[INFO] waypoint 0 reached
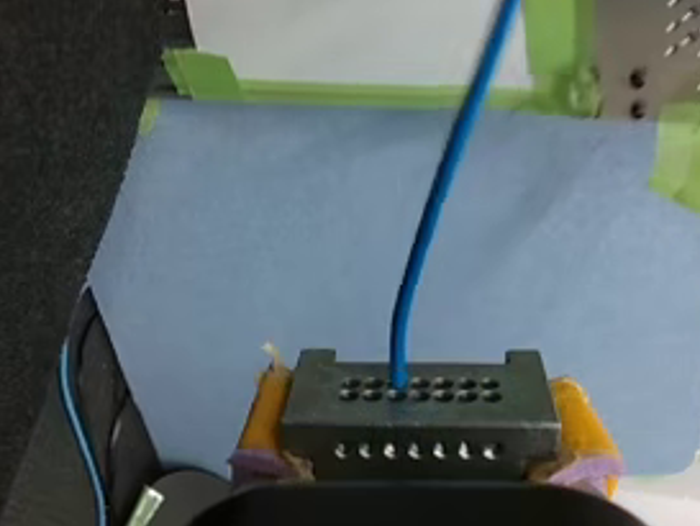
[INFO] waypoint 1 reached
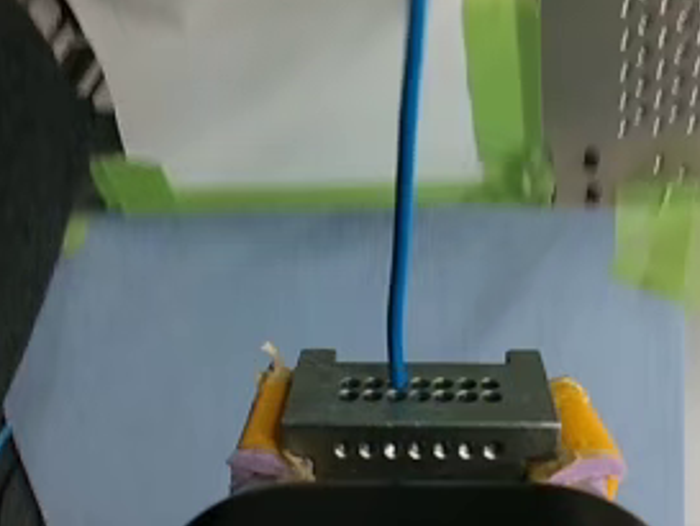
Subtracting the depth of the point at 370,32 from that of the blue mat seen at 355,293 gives twenty-four centimetres.
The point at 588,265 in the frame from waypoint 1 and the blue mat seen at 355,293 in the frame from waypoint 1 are twenty-one centimetres apart.
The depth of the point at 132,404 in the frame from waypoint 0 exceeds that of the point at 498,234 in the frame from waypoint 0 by eighteen centimetres.
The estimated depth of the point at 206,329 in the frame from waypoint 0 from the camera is eighty-six centimetres.
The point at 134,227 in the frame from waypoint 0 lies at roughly eighty-one centimetres from the camera.
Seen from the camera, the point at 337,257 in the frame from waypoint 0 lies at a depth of seventy-nine centimetres.
